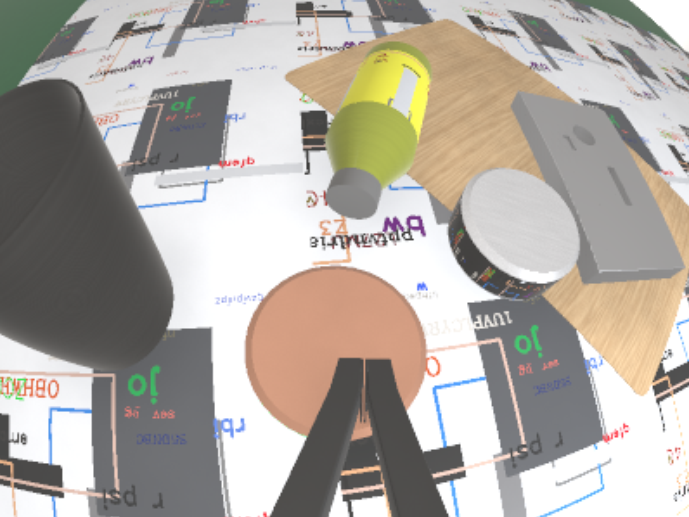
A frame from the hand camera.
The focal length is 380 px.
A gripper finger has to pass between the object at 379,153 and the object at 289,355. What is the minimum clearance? 39 millimeters
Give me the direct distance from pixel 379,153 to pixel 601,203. 183 millimeters
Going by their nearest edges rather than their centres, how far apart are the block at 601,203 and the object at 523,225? 17 millimeters
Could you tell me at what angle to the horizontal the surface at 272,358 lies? 0 deg
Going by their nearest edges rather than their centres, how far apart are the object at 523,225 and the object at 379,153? 36 millimeters
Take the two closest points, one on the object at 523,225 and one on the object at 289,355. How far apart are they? 53 millimeters
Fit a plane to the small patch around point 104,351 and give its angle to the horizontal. 86 deg
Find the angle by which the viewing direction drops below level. 61 deg
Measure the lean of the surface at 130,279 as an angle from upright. 3 deg
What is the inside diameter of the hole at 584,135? 25 millimeters
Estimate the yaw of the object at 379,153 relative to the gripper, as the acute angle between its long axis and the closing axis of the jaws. 78 deg
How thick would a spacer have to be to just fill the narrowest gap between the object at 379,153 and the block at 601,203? 94 millimeters
